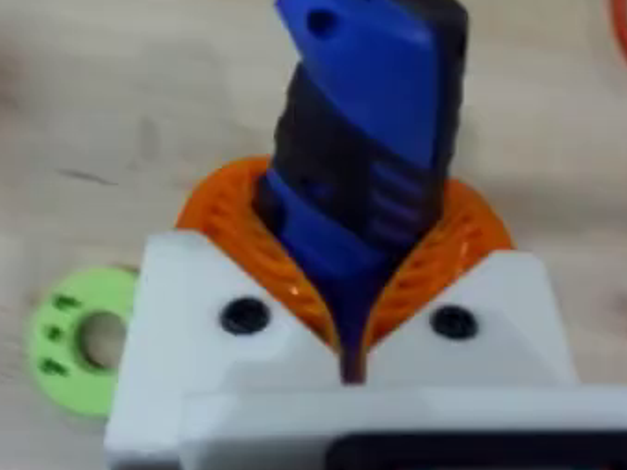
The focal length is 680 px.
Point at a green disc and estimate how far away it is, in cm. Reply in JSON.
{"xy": [93, 295], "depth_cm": 42.0}
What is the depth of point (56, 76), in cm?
46.4
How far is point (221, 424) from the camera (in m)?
0.097
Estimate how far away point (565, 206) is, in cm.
44.9
